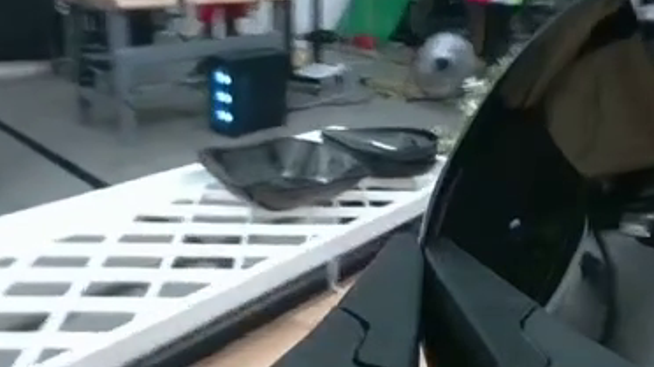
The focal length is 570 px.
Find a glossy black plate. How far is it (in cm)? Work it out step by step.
Location: (285, 174)
Edges: (222, 182), (359, 163)
Span in the image = sqrt((359 - 222)^2 + (182 - 163)^2) = 138 px
Actual span ≈ 8.3 cm
Depth = focal length * actual span / span in the image = 570 * 8.3 / 138 = 34.3 cm
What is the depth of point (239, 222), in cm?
32.4
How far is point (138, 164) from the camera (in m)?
2.869
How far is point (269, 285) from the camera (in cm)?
27.3
